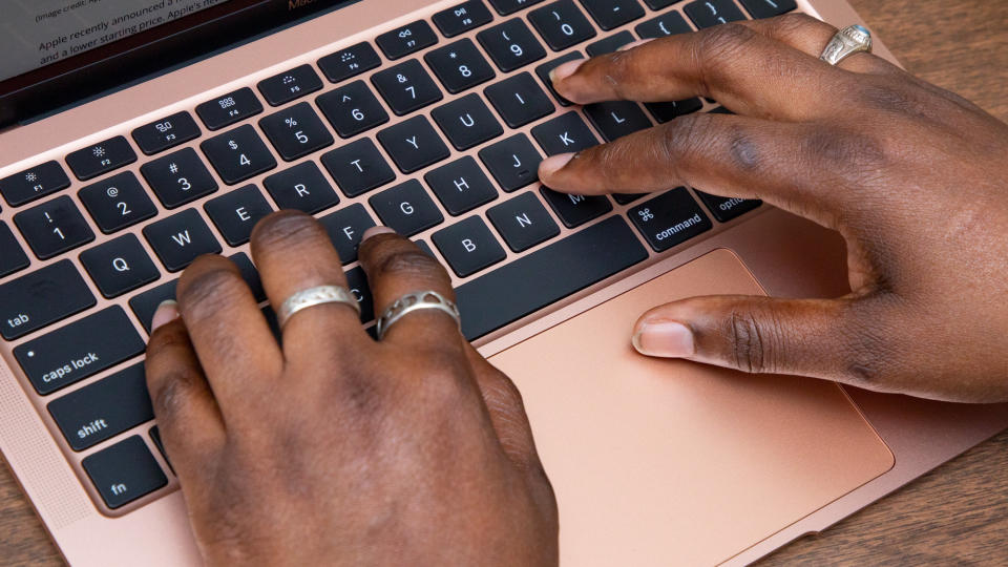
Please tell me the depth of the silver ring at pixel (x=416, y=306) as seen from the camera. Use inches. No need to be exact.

16

